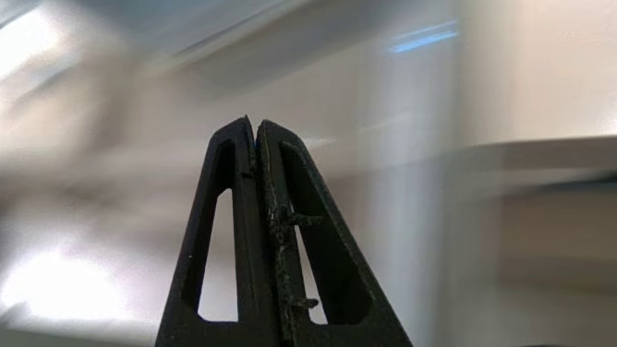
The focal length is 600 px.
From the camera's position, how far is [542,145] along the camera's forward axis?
418mm

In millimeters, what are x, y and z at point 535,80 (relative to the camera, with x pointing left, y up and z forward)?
(-145, 61, 427)

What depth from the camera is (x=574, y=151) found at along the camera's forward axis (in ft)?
1.359

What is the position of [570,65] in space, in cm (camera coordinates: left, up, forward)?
(-16.2, 6.8, 41.6)

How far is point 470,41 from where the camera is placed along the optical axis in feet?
1.535

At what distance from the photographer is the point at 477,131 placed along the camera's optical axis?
0.442 metres

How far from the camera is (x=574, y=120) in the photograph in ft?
1.318

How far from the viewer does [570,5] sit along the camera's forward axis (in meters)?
0.427

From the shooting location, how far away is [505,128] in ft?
1.411

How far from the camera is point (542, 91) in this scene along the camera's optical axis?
42.2 centimetres

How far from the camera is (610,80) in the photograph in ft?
1.302
